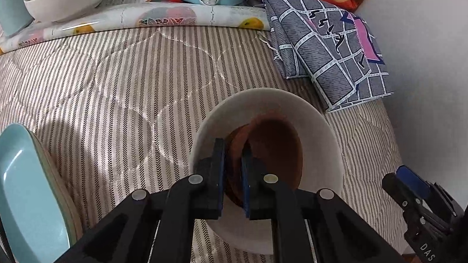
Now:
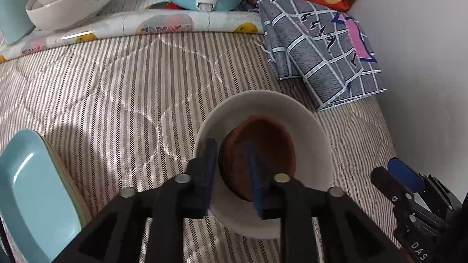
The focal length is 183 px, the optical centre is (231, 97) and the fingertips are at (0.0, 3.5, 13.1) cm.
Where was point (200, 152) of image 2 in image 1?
[204, 152]
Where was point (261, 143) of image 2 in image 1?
[266, 146]
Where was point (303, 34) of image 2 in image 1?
[312, 31]
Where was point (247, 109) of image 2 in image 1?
[252, 108]
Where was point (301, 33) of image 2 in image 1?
[309, 30]
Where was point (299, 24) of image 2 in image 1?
[308, 21]
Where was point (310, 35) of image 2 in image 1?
[319, 33]
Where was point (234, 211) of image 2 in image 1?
[234, 222]
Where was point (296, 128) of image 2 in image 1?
[304, 130]
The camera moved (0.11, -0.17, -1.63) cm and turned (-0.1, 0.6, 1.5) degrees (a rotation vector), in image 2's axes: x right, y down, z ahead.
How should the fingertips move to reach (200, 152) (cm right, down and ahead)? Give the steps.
Match in image 1: (204, 152)
Lens distortion: small
Without the rotation = (204, 152) rotated by (0.1, -0.6, -1.5) degrees = (204, 152)
Parallax in x = 204 - 200 = 4 px, too small to triangulate
Depth by eye ≈ 11.8 cm
Right of the camera ≈ -2.1 cm
Down from the camera ≈ 3.7 cm
Offset = (right, down, depth) - fingertips = (-2.1, 3.7, 11.8) - (0.0, 3.5, 13.1) = (-2.1, 0.2, -1.3) cm
Between the fingers? maybe
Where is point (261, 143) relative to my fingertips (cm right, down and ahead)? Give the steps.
Match in image 1: (266, 146)
Lens distortion: small
Without the rotation = (266, 146) rotated by (0.1, -0.6, -1.5) degrees = (265, 145)
Parallax in x = 265 - 261 = 4 px, too small to triangulate
Depth by eye ≈ 15.6 cm
Right of the camera ≈ 2.7 cm
Down from the camera ≈ 4.0 cm
Offset = (right, down, depth) - fingertips = (2.7, 4.0, 15.6) - (0.0, 3.5, 13.1) = (2.7, 0.5, 2.5) cm
Between the fingers? no
